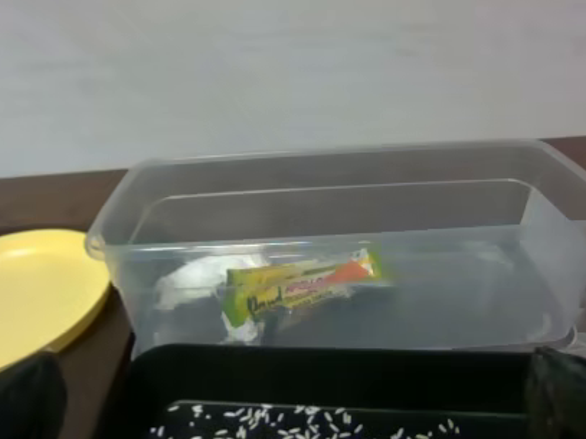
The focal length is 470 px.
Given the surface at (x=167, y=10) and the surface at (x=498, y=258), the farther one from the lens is the surface at (x=167, y=10).
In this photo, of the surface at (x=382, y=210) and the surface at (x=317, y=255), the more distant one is the surface at (x=382, y=210).
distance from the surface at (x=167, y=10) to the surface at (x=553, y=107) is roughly 48.4 centimeters
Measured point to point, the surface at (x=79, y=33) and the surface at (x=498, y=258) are 49.9 centimeters apart.
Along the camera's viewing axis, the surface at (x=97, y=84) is 55.6 centimeters out.
